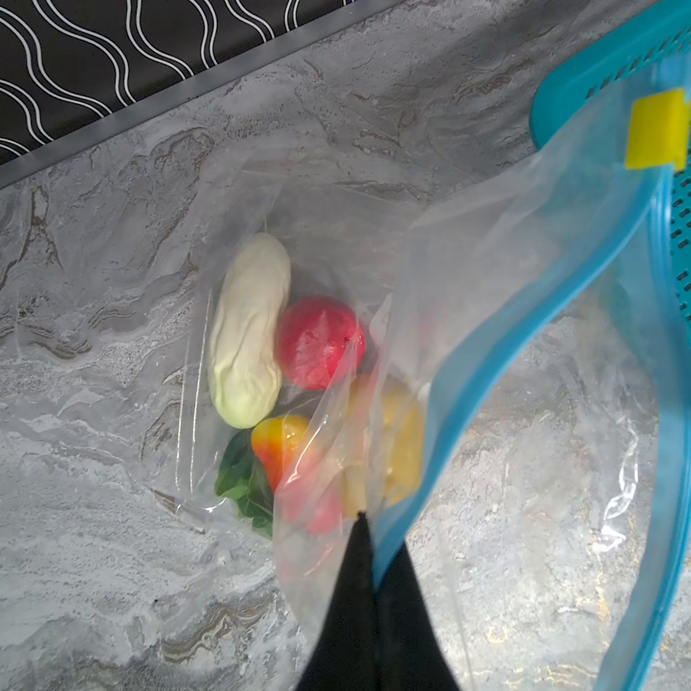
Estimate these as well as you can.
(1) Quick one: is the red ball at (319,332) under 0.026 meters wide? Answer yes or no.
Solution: No
